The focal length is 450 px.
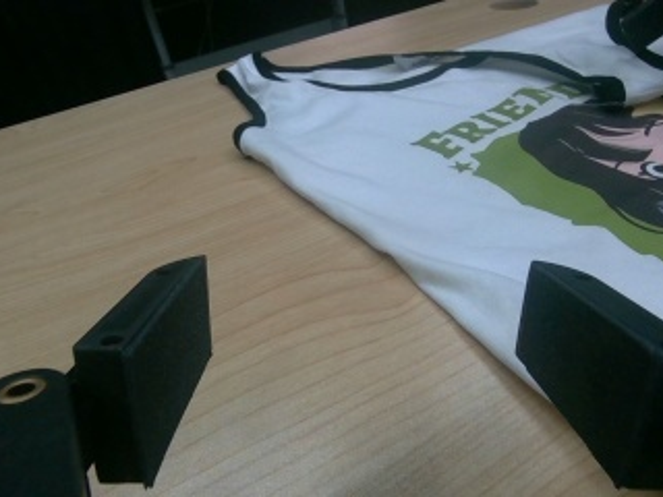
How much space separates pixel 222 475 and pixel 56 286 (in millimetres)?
135

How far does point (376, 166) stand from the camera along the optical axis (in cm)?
24.7

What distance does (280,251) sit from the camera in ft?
0.68

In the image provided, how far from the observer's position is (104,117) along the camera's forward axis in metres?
0.39

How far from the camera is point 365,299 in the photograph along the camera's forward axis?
176mm

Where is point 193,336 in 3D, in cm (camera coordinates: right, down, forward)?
(-2.8, 1.8, 9.0)

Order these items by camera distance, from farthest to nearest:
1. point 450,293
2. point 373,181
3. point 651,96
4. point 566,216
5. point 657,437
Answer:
1. point 651,96
2. point 373,181
3. point 566,216
4. point 450,293
5. point 657,437

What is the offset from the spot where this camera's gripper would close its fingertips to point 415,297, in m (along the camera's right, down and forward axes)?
(0.025, 0.011, 0.060)

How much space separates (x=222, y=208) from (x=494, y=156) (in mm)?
148

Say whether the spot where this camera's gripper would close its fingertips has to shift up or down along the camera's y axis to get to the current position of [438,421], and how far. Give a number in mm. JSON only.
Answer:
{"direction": "down", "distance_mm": 44}

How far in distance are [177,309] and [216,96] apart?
0.34 m

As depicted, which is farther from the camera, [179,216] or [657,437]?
[179,216]

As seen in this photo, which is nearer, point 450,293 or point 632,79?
point 450,293

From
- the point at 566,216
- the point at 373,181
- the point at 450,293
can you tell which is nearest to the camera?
the point at 450,293

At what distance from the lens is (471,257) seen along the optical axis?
7.03 inches

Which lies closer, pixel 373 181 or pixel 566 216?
pixel 566 216

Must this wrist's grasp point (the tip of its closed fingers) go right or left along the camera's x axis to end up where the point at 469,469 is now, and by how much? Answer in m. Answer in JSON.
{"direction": "right", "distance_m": 0.030}

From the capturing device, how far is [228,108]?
0.36 metres

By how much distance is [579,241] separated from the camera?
182mm

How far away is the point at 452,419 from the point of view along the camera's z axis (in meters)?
0.13

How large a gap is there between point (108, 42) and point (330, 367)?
6.057 feet

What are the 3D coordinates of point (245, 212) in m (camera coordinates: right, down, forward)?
(-0.045, -0.019, 0.236)

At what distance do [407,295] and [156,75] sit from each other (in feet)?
6.00

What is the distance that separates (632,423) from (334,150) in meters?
0.22

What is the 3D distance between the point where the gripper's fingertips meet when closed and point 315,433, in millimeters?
54

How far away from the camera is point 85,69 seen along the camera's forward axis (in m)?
1.64

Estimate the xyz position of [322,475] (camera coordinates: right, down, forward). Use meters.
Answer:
(-0.003, 0.064, 0.126)
